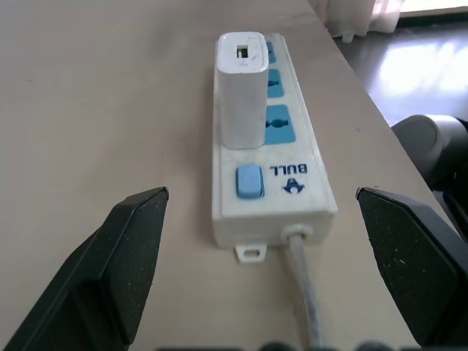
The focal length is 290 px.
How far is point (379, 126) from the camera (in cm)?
21.2
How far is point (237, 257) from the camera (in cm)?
15.5
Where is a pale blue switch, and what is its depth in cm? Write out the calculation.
Position in the image: (249, 179)
Edge pixels: (236, 182), (263, 180)
Apparent span = √((263 − 236)² + (182 − 180)²) = 27 px
True span ≈ 1.2 cm
Depth = focal length × true span ÷ apparent span = 290 × 1.2 ÷ 27 = 12.9 cm
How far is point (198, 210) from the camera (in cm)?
17.2
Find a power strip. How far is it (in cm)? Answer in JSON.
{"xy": [273, 195], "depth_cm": 13.3}
